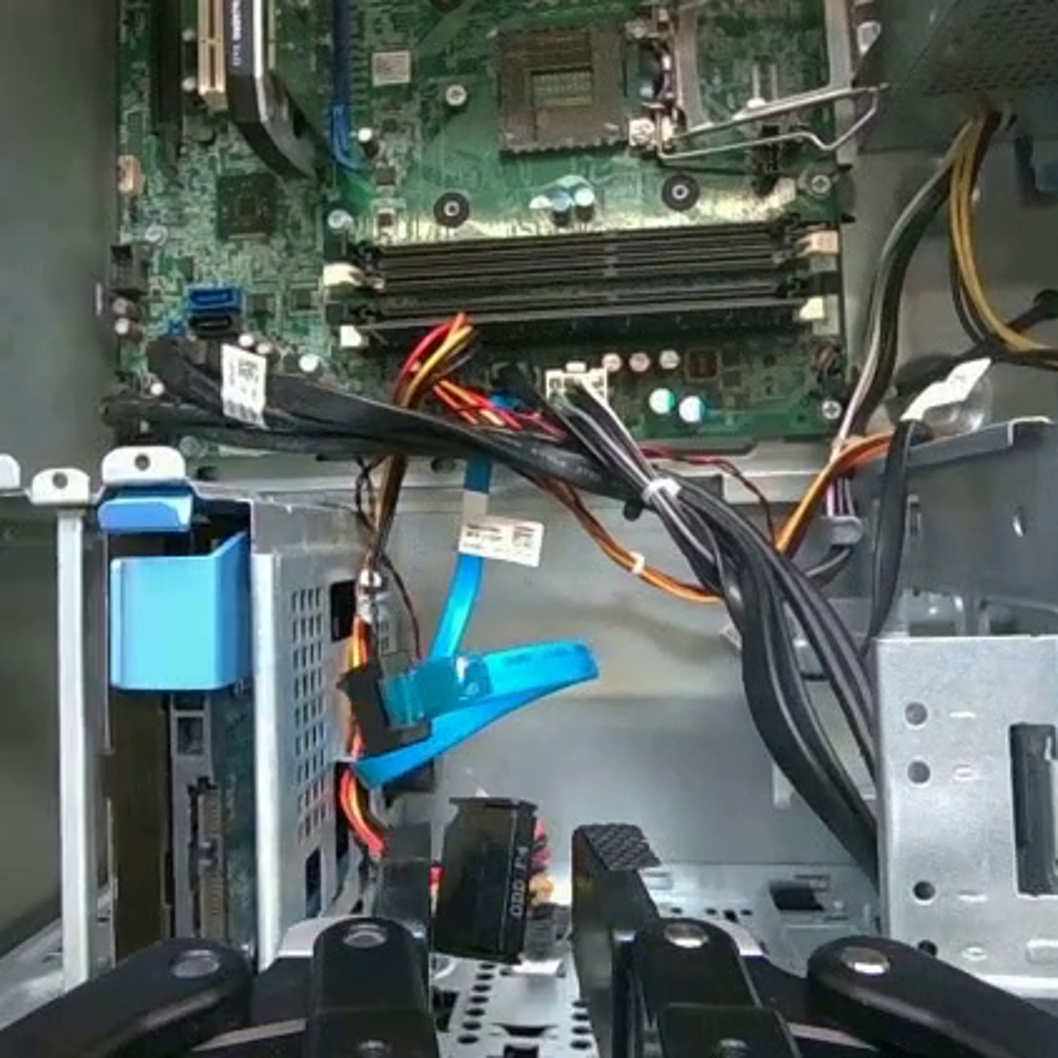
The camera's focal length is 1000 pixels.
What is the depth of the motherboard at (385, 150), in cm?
33.9
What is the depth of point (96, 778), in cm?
20.2
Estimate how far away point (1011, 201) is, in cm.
31.6
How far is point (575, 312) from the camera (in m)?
0.29
